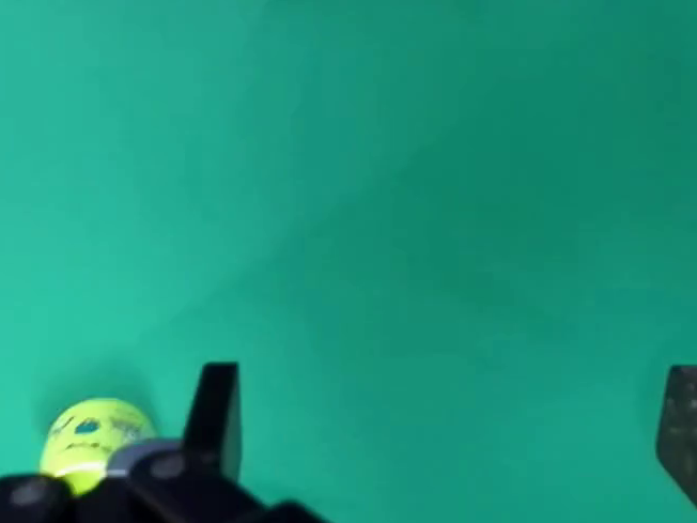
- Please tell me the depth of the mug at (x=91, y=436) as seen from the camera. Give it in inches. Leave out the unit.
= 20.7
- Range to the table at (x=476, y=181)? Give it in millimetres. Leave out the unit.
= 602
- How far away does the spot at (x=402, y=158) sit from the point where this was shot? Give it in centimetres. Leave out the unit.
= 58.3
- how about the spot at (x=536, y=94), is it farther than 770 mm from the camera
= No
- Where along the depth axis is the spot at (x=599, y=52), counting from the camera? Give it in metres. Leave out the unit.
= 0.597
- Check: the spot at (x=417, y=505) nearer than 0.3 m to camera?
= No
